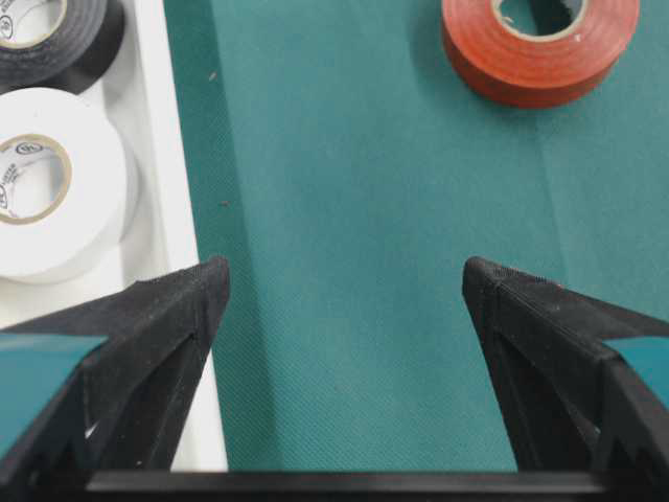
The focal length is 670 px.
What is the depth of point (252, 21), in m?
0.28
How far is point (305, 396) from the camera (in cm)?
24.6
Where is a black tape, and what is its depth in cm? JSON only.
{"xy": [77, 52], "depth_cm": 26.8}
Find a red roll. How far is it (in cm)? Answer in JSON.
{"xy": [516, 68], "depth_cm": 24.5}
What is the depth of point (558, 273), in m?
0.25
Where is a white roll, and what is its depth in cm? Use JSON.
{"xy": [68, 178], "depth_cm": 25.3}
